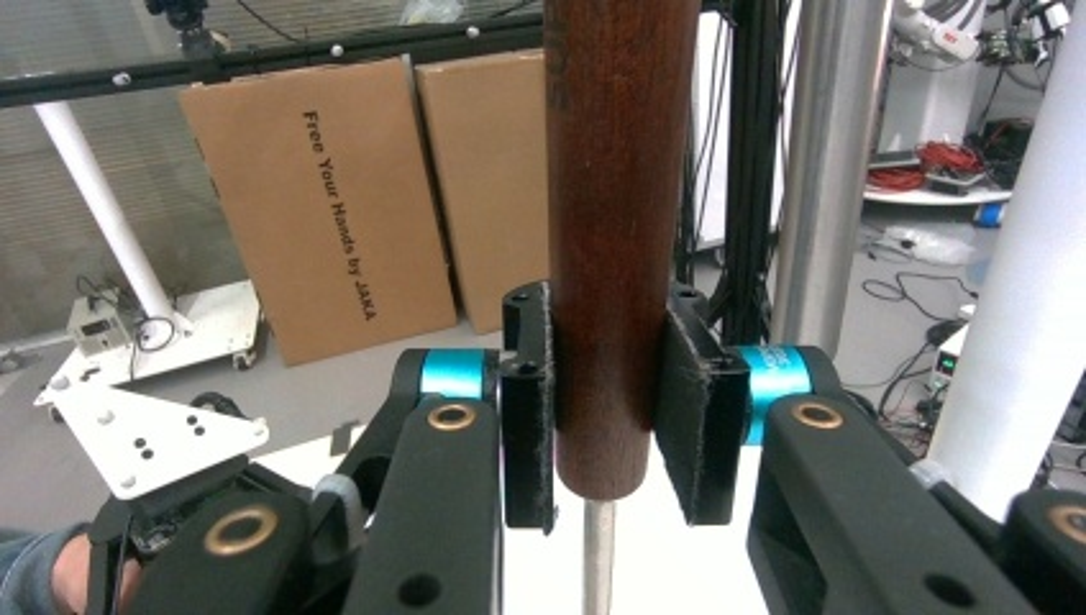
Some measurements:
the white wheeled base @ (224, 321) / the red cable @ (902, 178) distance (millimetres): 3016
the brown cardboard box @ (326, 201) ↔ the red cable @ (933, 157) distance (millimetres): 2572
